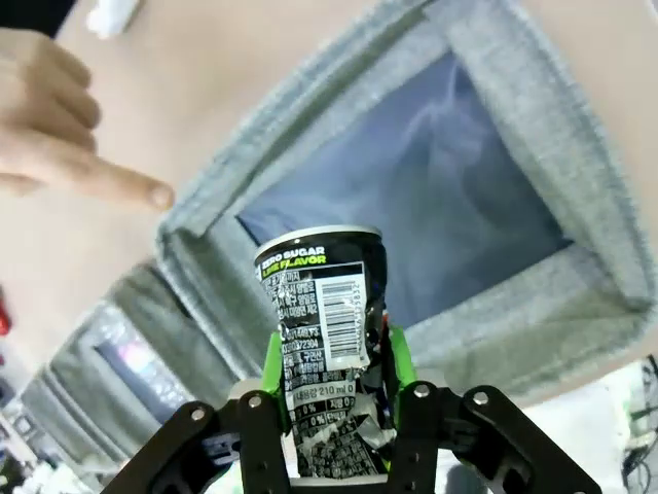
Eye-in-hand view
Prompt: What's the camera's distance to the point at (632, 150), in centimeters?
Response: roughly 19.0 centimeters

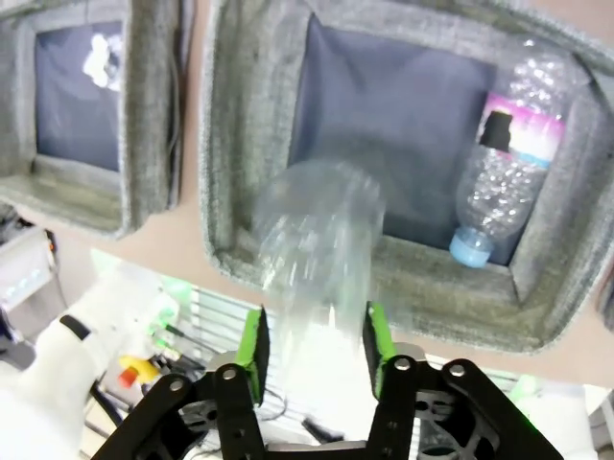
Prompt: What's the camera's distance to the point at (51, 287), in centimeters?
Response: roughly 212.4 centimeters

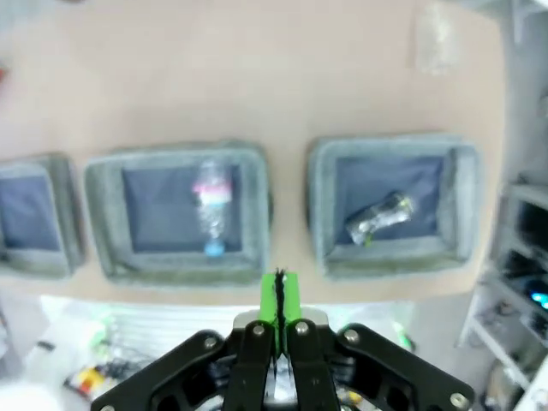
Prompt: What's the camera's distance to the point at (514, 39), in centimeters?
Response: roughly 123.1 centimeters

